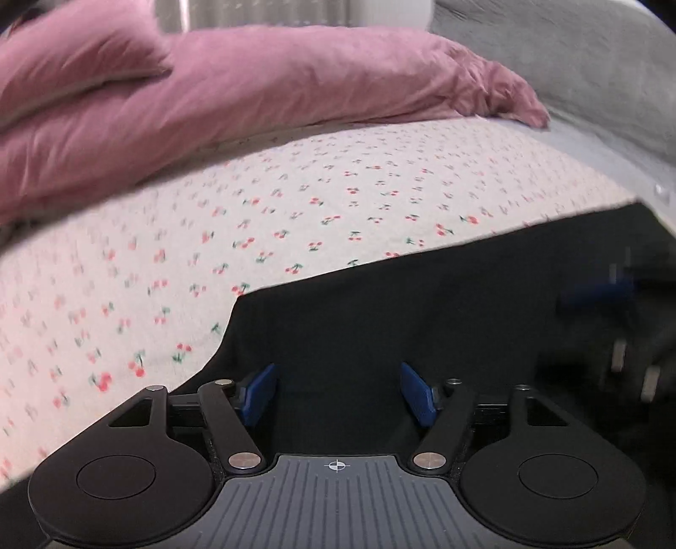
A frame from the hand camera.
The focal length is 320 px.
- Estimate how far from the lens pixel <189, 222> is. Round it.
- Somewhere near 27 centimetres.
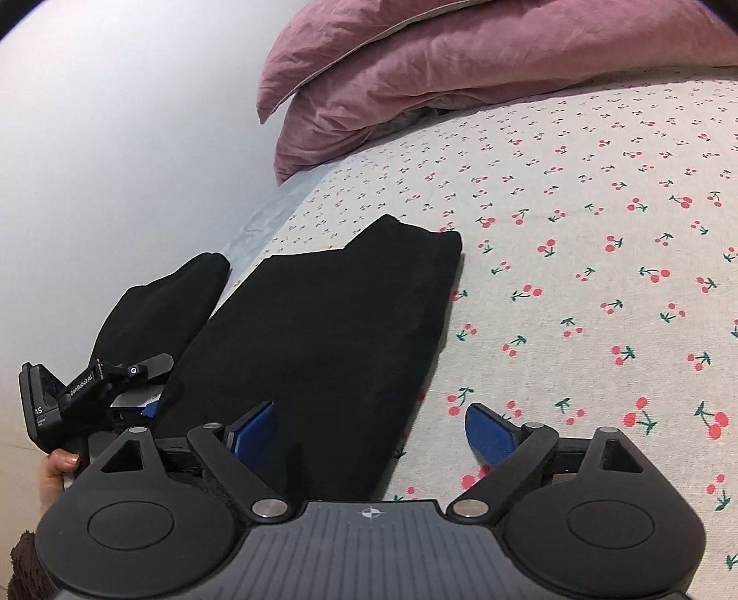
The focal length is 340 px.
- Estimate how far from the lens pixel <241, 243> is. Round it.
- Somewhere near 57 centimetres.
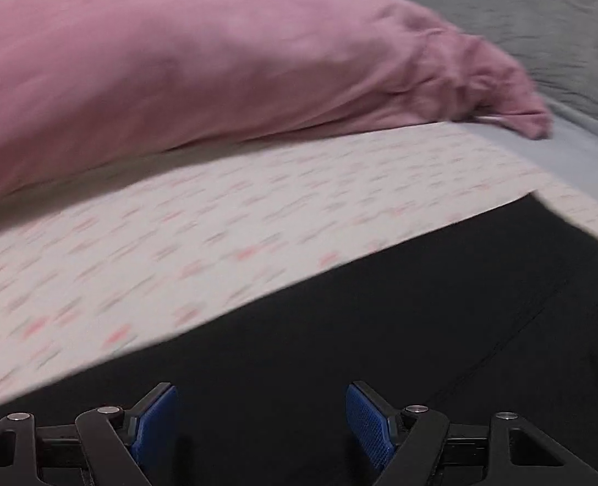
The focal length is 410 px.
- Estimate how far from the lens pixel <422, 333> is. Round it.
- Somewhere near 23 centimetres.
